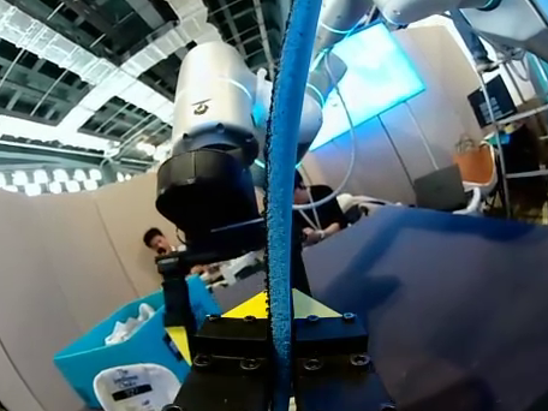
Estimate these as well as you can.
> Is the spot at pixel (85, 111) more than 1.7 m from where the picture was taken? True or false?
true
> If I'm looking through this camera, how far away is the insole @ (286, 164)?
Depth: 0.07 m.
> Please compare the spot at pixel (161, 124) and the spot at pixel (363, 178) and say which is nearer to the camera.
The spot at pixel (363, 178).
> depth check: the spot at pixel (478, 296) vs the spot at pixel (436, 95), which is farther
The spot at pixel (436, 95) sits farther back.
> i need the depth for the spot at pixel (367, 190)
2.03 m, roughly.
